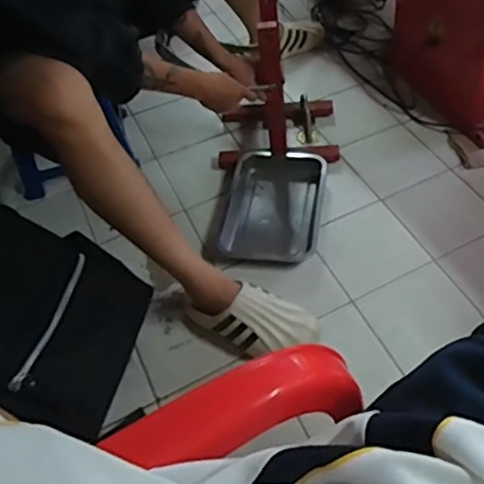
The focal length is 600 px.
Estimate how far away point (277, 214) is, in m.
1.338
